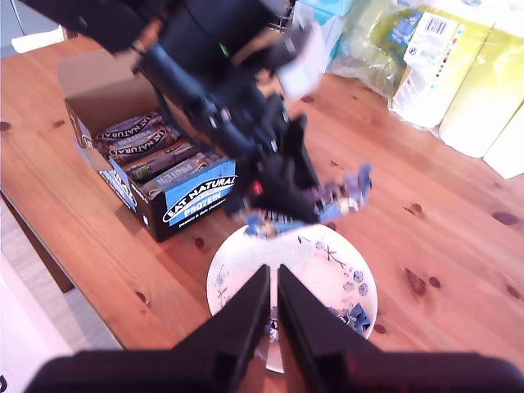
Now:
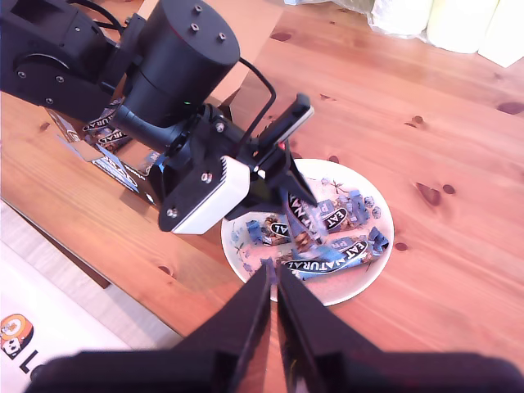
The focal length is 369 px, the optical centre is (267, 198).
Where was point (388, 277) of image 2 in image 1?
hidden
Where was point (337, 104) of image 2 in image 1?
[344, 173]
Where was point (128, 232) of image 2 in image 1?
[114, 249]
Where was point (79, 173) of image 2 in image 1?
[80, 177]
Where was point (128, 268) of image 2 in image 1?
[104, 285]
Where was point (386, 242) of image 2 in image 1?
[368, 323]
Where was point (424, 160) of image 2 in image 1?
[416, 247]
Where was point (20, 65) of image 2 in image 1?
moved
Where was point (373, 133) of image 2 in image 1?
[373, 209]
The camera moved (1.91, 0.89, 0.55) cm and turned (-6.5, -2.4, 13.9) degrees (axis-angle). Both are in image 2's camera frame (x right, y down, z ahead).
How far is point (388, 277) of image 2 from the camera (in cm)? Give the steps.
In image 1: hidden, so can't triangulate
Depth ≈ 41.4 cm
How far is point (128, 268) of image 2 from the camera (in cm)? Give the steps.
In image 1: (104, 285)
Lens distortion: small
Corrected for the turn = (104, 285) rotated by (6.5, 2.4, -13.9) degrees = (145, 274)
Disparity in x = 145 - 128 = 17 px
Pixels from centre = 145 - 267 = -122 px
Depth = (focal length · move right - pixels from centre · move ahead) / disparity = (369 · 1.91 - (-122) · 0.55) / 17 = (704.79 - (-67.1)) / 17 = 771.89 / 17 = 45.4 cm
